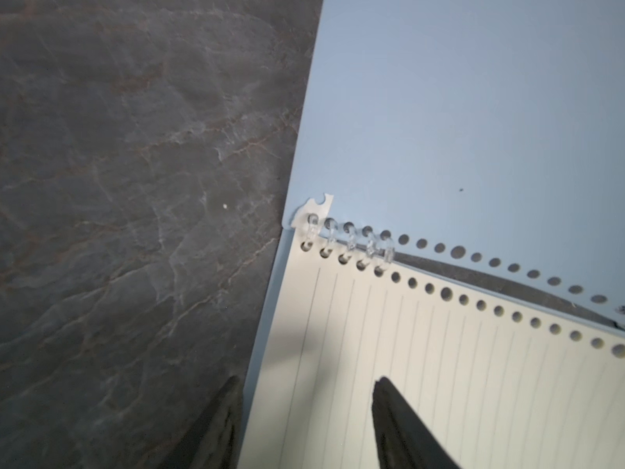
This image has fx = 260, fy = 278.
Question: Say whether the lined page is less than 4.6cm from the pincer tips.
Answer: No

